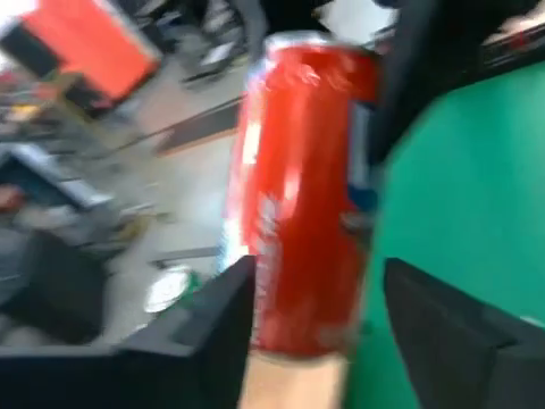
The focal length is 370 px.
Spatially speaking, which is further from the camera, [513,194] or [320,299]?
[513,194]

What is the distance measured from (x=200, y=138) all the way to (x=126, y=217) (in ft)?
3.064

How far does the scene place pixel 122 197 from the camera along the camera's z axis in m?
3.441

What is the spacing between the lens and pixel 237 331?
0.264 feet

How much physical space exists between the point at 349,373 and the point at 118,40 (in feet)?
17.546

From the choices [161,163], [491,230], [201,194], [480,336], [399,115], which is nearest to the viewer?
[480,336]

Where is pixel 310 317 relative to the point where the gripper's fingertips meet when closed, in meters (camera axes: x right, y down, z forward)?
(-0.001, 0.021, 0.025)

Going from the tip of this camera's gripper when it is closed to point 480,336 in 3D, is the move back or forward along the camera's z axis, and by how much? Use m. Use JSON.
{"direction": "back", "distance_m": 0.049}

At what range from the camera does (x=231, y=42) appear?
14.230ft

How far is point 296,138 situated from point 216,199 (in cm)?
240.5

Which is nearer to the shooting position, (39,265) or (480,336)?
(480,336)

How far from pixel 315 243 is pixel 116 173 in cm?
417.4

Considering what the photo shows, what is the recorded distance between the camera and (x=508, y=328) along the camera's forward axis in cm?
6.2

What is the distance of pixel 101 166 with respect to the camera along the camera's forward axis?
4.083m

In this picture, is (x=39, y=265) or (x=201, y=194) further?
(x=201, y=194)

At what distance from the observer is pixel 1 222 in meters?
2.807

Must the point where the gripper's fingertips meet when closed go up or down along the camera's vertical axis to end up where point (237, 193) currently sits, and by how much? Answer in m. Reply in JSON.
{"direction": "up", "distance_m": 0.024}

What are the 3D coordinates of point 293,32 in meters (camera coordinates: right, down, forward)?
(0.011, -0.087, 0.185)

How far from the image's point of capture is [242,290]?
0.274 ft

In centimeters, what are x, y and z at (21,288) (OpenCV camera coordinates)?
(-131.7, 43.8, 195.9)

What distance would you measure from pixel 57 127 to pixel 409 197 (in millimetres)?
4221

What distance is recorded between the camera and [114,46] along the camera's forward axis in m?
4.768

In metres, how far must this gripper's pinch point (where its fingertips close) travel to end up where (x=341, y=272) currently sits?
0.028

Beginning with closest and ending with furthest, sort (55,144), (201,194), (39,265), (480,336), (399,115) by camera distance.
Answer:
(480,336)
(399,115)
(39,265)
(201,194)
(55,144)

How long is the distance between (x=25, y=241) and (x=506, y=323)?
2829mm

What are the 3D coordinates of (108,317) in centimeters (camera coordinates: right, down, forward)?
(-101.5, 70.0, 230.0)

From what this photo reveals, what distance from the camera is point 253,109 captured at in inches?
5.66
